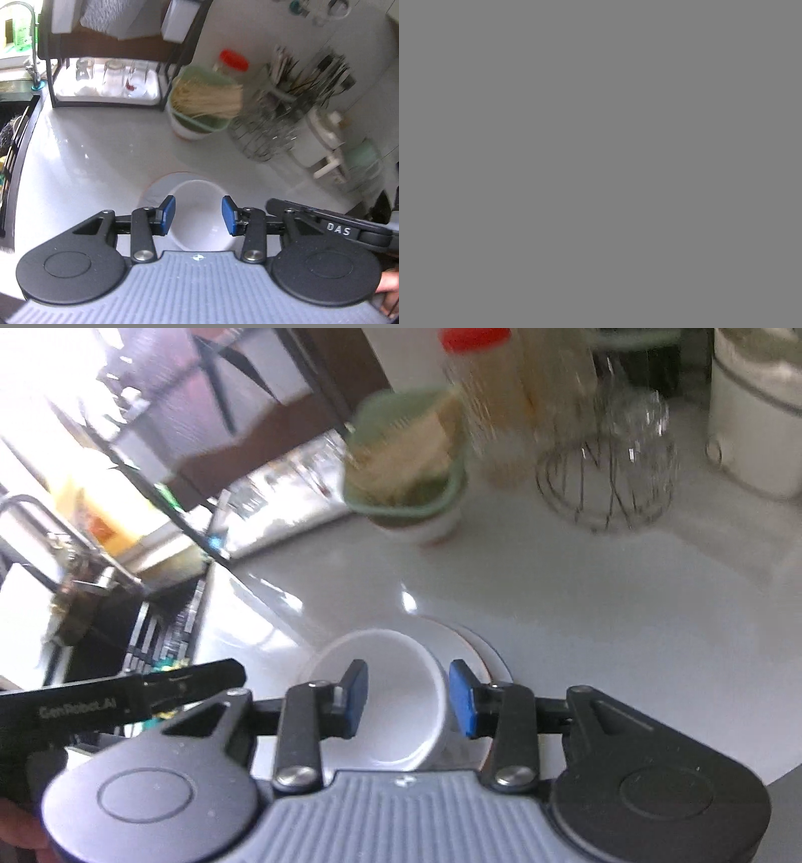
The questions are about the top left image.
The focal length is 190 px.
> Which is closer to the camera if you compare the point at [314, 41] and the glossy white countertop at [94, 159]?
Comparing how far the point at [314, 41] and the glossy white countertop at [94, 159] are from the camera, the nearer is the glossy white countertop at [94, 159].
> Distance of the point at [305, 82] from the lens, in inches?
The range from the camera to the point at [305, 82] is 24.5 in.
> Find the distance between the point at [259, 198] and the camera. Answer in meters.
The z-distance from the camera to the point at [259, 198] is 0.451 m.
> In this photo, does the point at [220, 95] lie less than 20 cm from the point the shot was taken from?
no
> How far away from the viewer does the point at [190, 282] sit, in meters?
From the viewpoint of this photo, the point at [190, 282] is 0.047 m away.
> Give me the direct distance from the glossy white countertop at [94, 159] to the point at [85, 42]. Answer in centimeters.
The distance from the glossy white countertop at [94, 159] to the point at [85, 42] is 25.0 cm.
